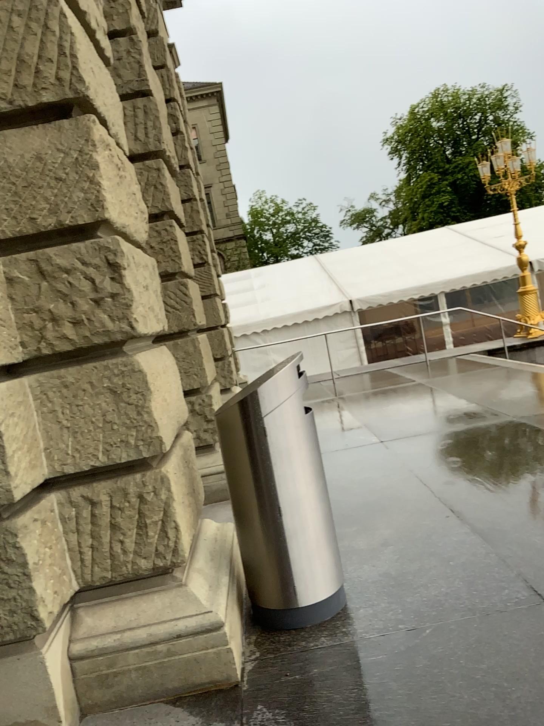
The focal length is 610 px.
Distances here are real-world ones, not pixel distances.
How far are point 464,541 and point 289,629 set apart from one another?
121 centimetres

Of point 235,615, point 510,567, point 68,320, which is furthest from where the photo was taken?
point 510,567

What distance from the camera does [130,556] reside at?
8.63ft

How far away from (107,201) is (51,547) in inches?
57.9

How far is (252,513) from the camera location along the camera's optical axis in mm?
2977

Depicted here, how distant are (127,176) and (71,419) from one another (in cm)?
123

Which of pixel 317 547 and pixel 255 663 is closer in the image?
pixel 255 663

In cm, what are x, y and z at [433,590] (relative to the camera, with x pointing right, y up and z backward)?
(79, -113, -298)

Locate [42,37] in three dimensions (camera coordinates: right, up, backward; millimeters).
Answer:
(-936, 1314, -2461)

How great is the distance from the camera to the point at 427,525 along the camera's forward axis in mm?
3816

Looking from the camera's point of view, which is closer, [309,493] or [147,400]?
[147,400]

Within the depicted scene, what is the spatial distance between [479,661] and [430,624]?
32cm

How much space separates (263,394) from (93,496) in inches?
34.5

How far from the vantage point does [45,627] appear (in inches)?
93.3

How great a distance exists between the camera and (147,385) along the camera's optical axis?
2.66 metres

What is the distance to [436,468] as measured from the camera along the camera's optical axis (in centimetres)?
491

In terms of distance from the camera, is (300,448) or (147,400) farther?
(300,448)

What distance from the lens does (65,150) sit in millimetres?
2510

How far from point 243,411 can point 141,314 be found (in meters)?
0.65

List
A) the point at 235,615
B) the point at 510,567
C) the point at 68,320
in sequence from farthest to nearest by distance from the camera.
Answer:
1. the point at 510,567
2. the point at 235,615
3. the point at 68,320

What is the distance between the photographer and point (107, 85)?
310cm

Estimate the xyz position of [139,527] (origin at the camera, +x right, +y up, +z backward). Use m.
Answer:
(-0.58, -0.72, -2.62)

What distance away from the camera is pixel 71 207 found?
2.51m
